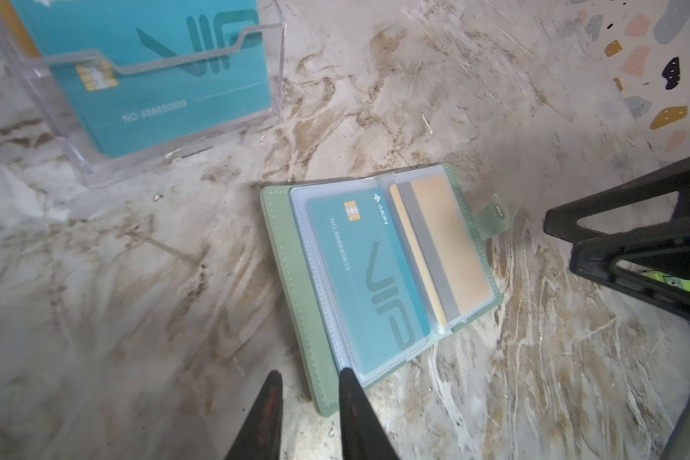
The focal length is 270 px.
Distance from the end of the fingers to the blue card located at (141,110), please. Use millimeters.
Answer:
approx 125 mm
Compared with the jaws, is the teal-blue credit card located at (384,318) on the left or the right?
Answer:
I'm going with right.
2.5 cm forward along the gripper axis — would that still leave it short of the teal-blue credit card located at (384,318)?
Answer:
yes
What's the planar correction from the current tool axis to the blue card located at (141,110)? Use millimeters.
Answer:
It's 71 mm left and 82 mm up.
